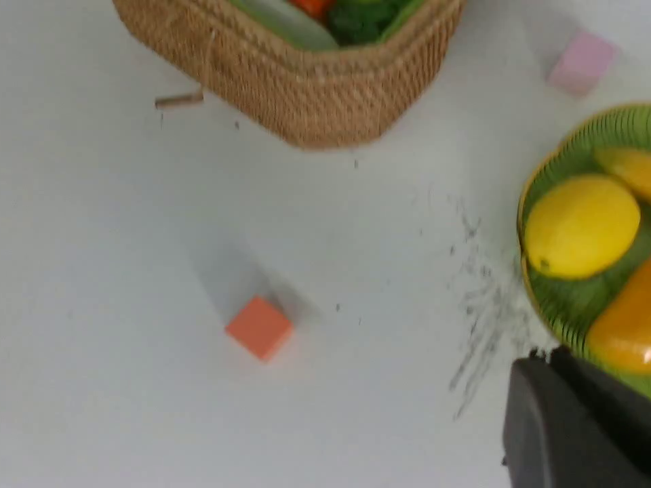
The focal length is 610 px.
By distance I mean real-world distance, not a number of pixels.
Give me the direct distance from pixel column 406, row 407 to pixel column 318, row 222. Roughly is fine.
6 inches.
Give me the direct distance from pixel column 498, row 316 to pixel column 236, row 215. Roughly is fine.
8 inches.
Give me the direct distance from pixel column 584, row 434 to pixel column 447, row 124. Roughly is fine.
17 inches.
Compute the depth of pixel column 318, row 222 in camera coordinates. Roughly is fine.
19 inches.
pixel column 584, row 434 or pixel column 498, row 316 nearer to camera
Pixel column 584, row 434.
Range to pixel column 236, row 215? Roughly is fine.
19 inches.
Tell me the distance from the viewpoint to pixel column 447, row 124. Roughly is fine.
19 inches.
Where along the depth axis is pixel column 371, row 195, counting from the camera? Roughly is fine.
19 inches.
